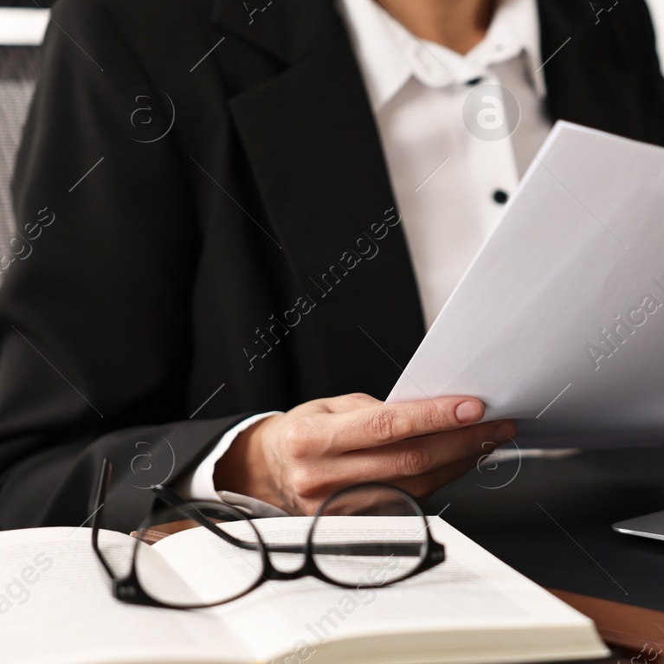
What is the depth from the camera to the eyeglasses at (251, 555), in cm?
167.6
